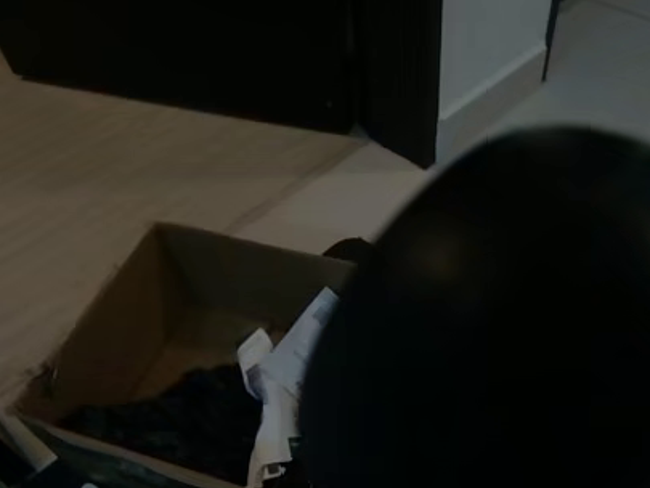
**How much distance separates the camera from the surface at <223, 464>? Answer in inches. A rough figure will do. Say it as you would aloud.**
Twenty-five inches

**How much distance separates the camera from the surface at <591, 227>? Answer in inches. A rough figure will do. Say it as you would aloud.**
Three inches

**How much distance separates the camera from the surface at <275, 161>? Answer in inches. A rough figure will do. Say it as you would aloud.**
Forty-three inches

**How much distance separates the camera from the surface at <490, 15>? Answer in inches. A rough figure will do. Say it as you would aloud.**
Thirty-eight inches

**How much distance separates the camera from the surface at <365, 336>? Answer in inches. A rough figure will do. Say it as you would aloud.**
Three inches

